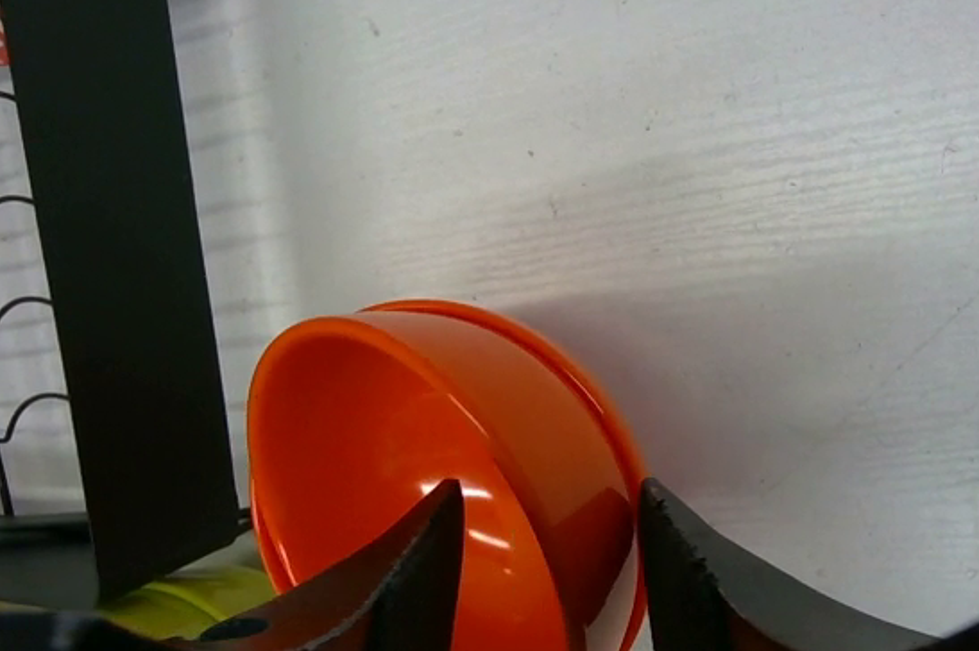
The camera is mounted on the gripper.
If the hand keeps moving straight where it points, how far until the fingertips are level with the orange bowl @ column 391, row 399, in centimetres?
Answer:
Looks like 3.6 centimetres.
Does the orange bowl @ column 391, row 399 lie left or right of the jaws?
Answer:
Left, no doubt.
